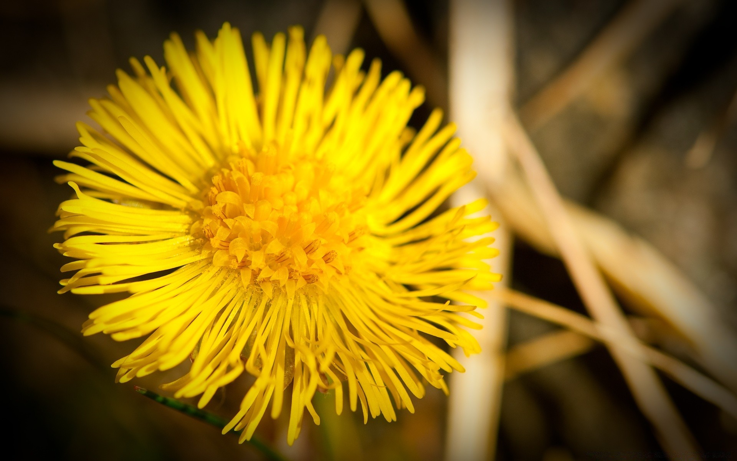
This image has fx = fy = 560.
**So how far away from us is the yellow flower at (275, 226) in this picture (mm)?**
Its depth is about 31 mm.

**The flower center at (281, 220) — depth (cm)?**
Close to 3.2 cm.

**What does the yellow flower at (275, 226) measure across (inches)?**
I'd put it at 1.0 in.

